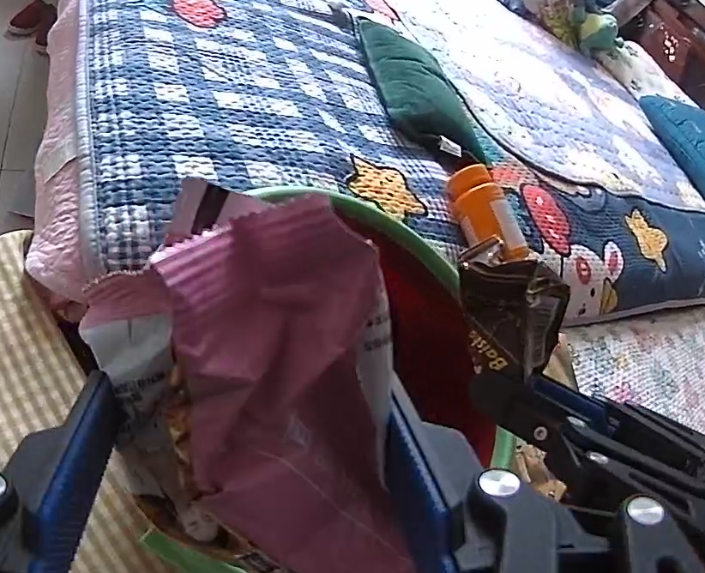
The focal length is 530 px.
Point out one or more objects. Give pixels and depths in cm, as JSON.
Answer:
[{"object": "pink snack bag", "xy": [283, 389], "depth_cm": 9.1}, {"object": "brown wrapper", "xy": [515, 312], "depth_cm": 19.5}]

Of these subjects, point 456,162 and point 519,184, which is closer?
point 456,162

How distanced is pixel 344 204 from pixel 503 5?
1653 millimetres

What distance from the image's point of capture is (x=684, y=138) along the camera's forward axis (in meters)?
1.316

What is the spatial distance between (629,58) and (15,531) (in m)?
2.203

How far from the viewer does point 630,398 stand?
67.5 centimetres

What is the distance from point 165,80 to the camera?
1.583 feet

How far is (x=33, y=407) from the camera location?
0.291 metres

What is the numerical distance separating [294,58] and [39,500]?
0.671 meters

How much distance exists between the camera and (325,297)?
89 millimetres

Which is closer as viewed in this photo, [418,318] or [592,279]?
[418,318]

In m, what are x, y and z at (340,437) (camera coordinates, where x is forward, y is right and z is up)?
(0.101, -0.002, -0.030)

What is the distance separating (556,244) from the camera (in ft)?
2.281

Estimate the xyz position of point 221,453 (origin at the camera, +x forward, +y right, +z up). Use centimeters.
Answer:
(9.0, -2.3, -3.0)

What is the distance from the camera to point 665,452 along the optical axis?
0.194 meters

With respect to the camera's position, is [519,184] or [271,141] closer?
[271,141]

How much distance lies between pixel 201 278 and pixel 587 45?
206.2cm

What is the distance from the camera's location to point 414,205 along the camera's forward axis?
0.547m
